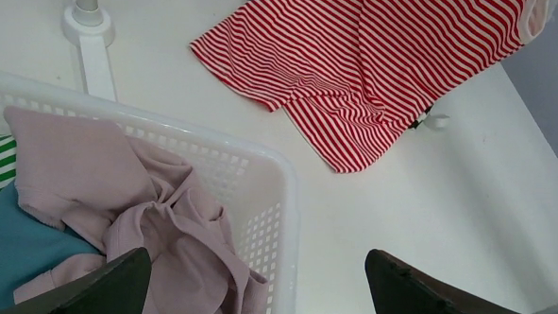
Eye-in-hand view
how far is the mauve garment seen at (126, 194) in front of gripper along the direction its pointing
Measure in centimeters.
11.5
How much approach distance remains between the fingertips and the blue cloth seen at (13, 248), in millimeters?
56
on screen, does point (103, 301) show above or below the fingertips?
below
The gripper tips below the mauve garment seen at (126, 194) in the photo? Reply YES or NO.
YES
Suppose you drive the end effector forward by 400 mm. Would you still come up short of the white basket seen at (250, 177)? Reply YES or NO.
NO
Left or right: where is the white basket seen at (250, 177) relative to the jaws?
left
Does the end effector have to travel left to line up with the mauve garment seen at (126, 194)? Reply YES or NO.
YES
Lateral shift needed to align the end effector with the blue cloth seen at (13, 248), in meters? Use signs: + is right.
-0.170
